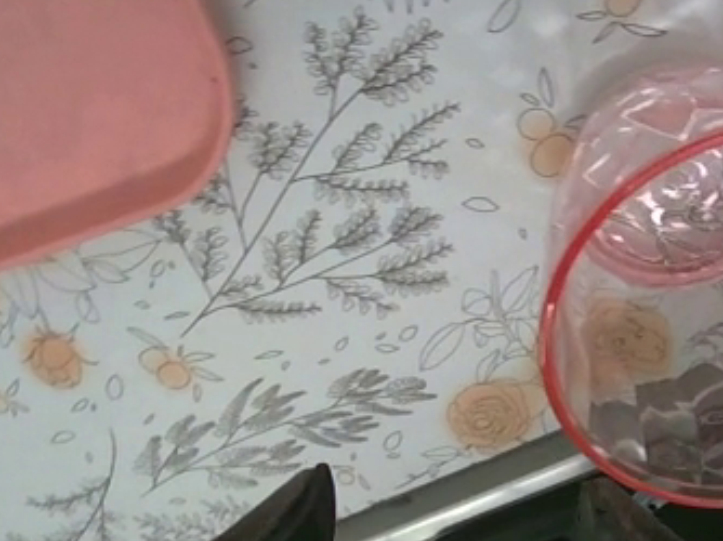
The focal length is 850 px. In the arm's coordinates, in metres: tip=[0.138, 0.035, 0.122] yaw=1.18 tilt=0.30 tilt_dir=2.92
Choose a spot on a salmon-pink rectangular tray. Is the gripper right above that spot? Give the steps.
Salmon-pink rectangular tray: at (1, 78)
Spot straight below the gripper: (482, 232)
Gap right in the image ~ -0.126 m
Gap up in the image ~ 0.044 m
Image right, in the arm's axes = (cos(yaw), sin(yaw)) = (cos(1.18), sin(1.18)) = (0.381, 0.925)
Image up, in the arm's axes = (-sin(yaw), cos(yaw)) = (-0.925, 0.381)
Move = gap right * image right + gap up * image up = -0.126 * (0.381, 0.925) + 0.044 * (-0.925, 0.381) = (-0.089, -0.100) m
New position = tip + move = (0.138, 0.035) + (-0.089, -0.100) = (0.049, -0.065) m
Distance to move = sqrt((-0.089)**2 + (-0.100)**2) = 0.134 m
Lined up (within 0.02 m)? 0.134 >= 0.02, so no
